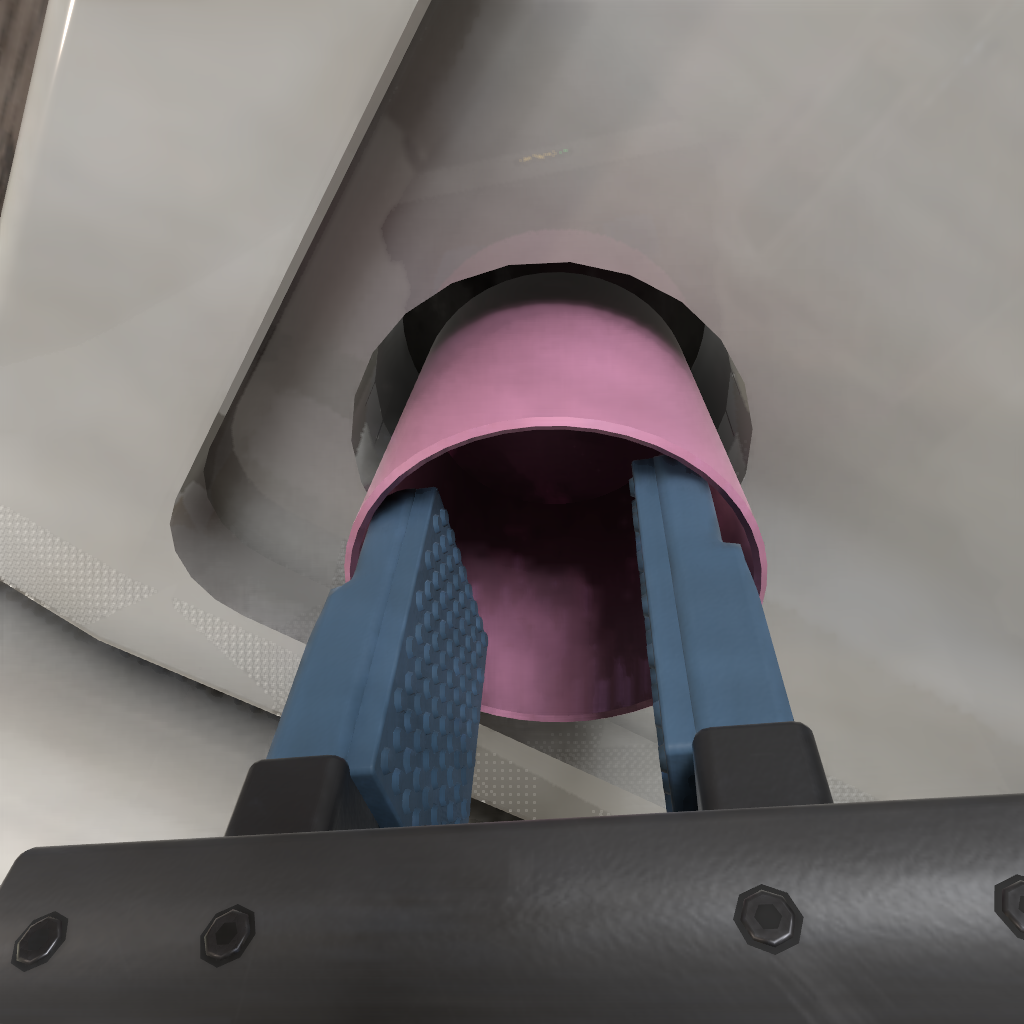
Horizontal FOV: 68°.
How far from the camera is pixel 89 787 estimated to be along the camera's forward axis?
0.560 ft

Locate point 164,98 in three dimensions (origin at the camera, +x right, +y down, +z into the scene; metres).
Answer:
(-0.048, -0.057, 0.104)

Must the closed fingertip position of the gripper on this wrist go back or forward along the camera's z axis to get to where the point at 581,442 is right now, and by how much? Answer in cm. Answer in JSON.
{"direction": "forward", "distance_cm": 4.6}

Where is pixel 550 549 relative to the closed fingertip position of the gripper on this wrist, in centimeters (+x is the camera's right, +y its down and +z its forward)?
(0.2, 0.1, 4.6)

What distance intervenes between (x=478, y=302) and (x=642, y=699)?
84 mm

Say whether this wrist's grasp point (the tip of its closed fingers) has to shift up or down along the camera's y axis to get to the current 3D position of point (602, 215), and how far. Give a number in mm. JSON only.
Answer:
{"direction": "up", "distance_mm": 56}

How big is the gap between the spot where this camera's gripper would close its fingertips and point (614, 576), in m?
0.038

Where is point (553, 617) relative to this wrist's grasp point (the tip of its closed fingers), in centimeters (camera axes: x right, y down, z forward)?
(0.2, 1.4, 3.1)

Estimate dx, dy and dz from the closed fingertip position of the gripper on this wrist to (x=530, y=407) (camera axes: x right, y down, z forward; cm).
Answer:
(-0.4, -2.3, -2.5)

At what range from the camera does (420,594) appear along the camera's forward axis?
10.4 centimetres

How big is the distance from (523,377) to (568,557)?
6.8 cm

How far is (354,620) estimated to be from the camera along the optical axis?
0.326ft

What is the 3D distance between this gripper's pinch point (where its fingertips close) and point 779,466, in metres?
0.054

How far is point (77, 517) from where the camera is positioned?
0.151m

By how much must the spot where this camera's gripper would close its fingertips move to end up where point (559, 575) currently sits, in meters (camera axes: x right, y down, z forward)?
(0.004, 0.006, 0.040)

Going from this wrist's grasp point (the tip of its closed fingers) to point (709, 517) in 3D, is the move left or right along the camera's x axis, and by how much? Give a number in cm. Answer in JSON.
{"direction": "right", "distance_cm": 2.0}

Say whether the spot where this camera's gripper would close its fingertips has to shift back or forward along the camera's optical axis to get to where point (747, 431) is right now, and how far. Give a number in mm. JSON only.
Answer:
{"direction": "forward", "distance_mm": 20}

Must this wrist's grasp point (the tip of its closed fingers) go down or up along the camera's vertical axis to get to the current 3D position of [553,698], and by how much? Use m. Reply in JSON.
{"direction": "down", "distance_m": 0.028}

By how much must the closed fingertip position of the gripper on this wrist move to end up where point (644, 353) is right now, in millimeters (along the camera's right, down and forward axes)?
(16, -35, -2)
